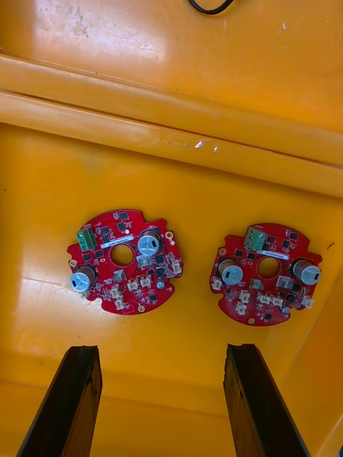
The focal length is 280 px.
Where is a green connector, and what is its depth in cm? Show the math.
Pixel: (86, 238)
Edges: (83, 229), (89, 248)
Size in the image = √((89 − 83)² + (248 − 229)²) = 20 px
Real size ≈ 1.6 cm
Depth = focal length × real size ÷ size in the image = 280 × 1.6 ÷ 20 = 22.4 cm
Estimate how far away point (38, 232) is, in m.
0.23
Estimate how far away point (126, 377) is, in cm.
28.9
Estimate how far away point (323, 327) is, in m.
0.25
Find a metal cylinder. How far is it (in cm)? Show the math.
Pixel: (229, 272)
Edges: (221, 262), (238, 282)
Size in the image = √((238 − 221)² + (282 − 262)²) = 26 px
Real size ≈ 2.0 cm
Depth = focal length × real size ÷ size in the image = 280 × 2.0 ÷ 26 = 21.5 cm
